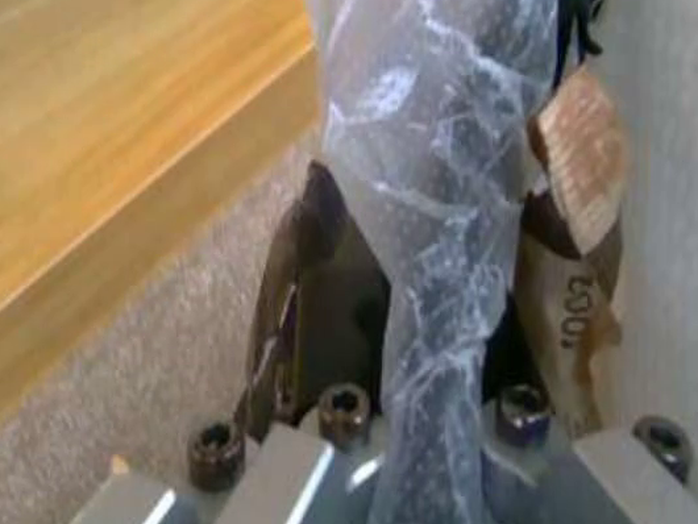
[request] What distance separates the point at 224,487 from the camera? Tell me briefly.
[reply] It's 93 millimeters away.
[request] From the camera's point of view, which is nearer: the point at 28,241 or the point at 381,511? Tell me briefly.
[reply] The point at 381,511 is closer.
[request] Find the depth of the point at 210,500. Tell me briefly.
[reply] Maybe 91 millimeters.
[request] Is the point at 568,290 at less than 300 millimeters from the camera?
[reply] Yes
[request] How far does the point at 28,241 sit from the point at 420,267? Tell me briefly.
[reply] Roughly 277 millimeters in a straight line.
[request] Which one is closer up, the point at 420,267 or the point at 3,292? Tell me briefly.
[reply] The point at 420,267.
